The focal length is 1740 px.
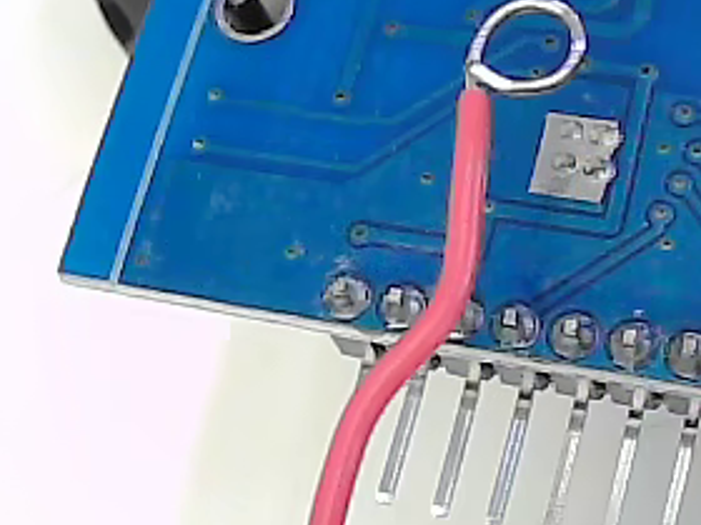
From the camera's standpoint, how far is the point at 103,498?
23.3cm

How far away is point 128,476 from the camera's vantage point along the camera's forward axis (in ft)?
0.77

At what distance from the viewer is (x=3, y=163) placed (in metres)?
0.26

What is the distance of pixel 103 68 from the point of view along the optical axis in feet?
0.86

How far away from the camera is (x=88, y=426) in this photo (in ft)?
0.78

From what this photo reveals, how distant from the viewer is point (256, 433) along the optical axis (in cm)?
23.0

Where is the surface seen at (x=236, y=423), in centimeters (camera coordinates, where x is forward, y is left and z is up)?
(23.2, 1.5, -2.2)

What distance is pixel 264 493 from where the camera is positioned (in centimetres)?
22.6

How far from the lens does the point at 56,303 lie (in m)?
0.25

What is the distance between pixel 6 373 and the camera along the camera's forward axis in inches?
9.67
